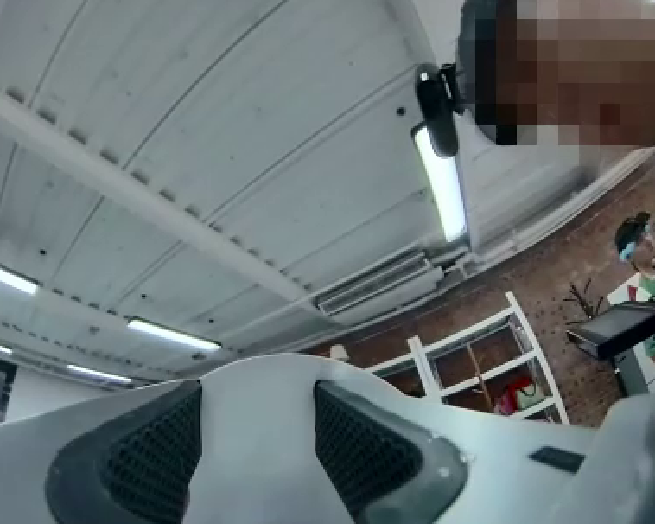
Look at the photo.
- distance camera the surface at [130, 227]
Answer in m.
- Close to 1.618 m.
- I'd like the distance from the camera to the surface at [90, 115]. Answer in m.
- I'd estimate 0.934 m.
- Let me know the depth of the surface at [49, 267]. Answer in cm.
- Its depth is about 159.8 cm.
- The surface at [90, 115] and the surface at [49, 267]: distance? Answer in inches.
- I get 69.3 in.
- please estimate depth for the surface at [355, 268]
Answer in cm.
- About 289.6 cm.
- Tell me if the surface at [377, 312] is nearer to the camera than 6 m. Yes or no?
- Yes
